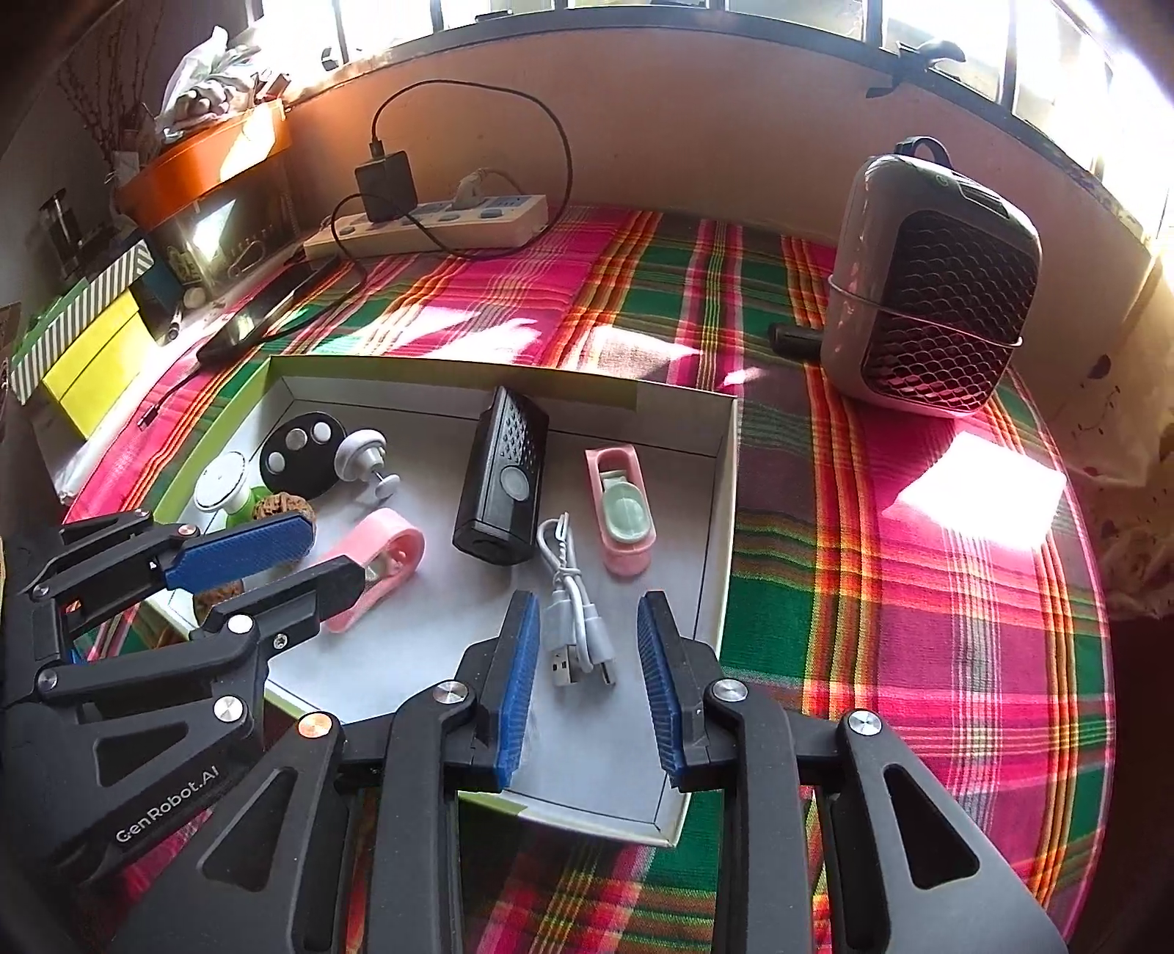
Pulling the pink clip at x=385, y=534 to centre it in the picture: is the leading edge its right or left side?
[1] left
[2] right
[2] right
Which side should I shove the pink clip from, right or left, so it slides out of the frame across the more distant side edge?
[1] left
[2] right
[1] left
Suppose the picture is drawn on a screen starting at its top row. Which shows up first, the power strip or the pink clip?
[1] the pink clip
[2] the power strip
[2] the power strip
